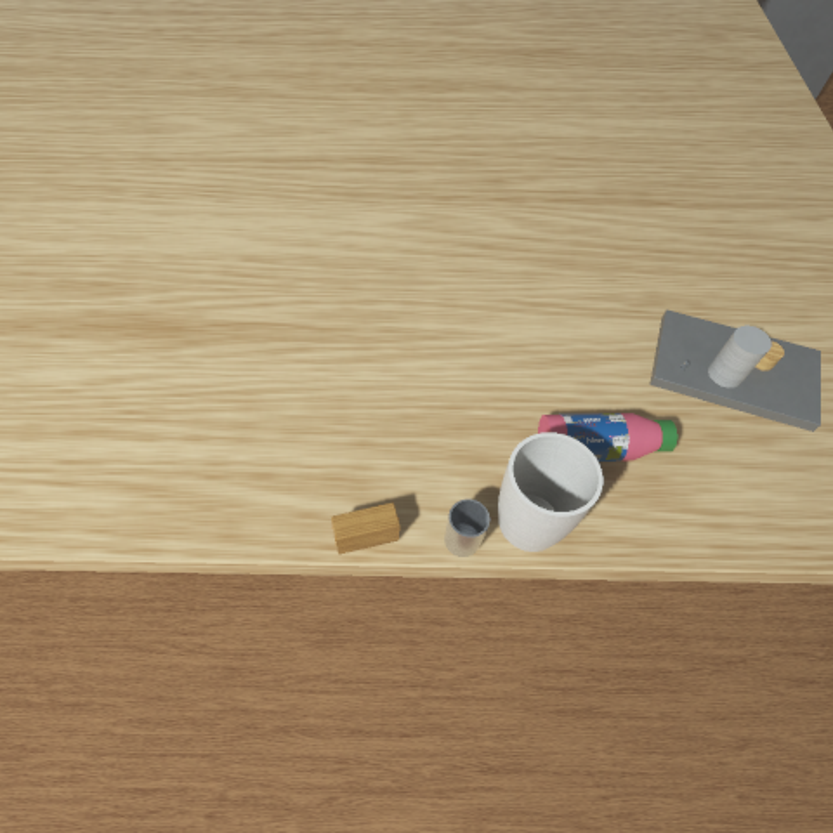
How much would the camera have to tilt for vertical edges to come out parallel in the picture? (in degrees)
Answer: 58
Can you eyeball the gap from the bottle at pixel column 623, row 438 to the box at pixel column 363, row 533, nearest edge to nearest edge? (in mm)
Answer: 149
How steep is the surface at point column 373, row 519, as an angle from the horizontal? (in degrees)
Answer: 1
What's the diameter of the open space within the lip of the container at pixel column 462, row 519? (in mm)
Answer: 30
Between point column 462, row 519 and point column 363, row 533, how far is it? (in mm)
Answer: 92
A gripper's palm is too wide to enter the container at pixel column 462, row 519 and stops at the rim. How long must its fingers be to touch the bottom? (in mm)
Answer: 45
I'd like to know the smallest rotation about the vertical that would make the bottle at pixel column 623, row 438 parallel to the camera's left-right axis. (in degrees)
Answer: 3
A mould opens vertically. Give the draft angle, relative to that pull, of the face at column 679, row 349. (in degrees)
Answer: 90
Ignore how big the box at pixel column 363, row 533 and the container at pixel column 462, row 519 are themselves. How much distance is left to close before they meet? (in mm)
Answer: 39
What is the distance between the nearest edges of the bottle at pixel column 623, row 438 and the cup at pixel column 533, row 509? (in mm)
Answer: 22
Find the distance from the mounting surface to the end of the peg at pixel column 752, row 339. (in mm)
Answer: 55
